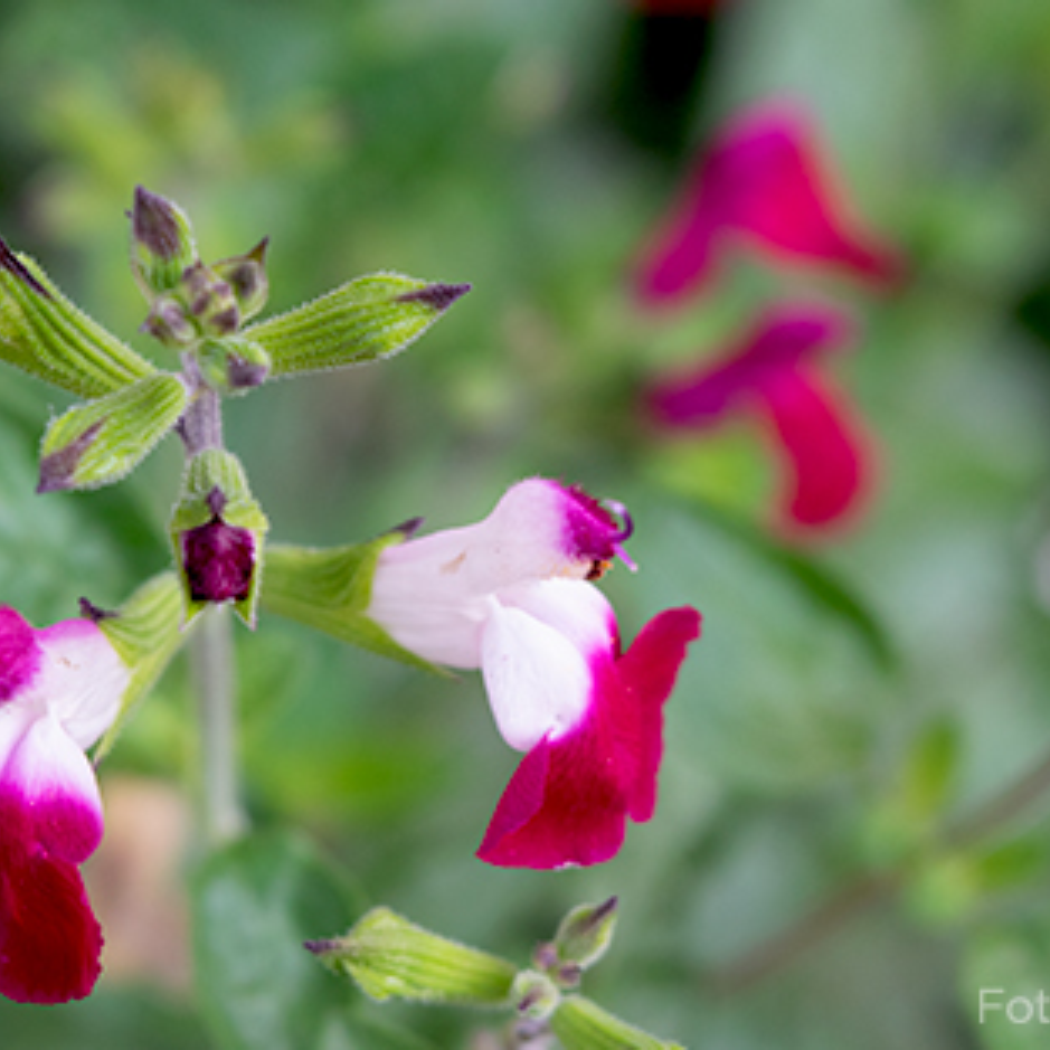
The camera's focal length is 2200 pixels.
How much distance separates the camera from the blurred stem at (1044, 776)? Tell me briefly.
The blurred stem at (1044, 776) sits about 180 millimetres away.

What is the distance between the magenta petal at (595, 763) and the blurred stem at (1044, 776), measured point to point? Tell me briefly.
My estimate is 68 millimetres.

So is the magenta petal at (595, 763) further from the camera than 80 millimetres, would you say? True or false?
True.

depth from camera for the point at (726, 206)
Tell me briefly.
215 millimetres, roughly.

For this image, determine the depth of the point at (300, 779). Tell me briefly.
Approximately 197 millimetres.

